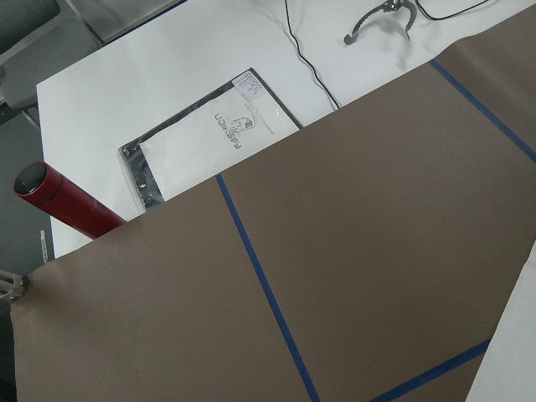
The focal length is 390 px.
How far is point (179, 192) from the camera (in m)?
0.792
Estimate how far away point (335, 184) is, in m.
0.583
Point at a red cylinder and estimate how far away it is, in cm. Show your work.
Pixel: (39, 184)
Endpoints: (21, 171), (106, 232)
Apparent size = sqrt((106 - 21)**2 + (232 - 171)**2) = 105 px
Actual size ~ 16.3 cm
Distance = focal length * actual size / apparent size = 390 * 16.3 / 105 = 60.5 cm
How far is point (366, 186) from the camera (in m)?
0.568
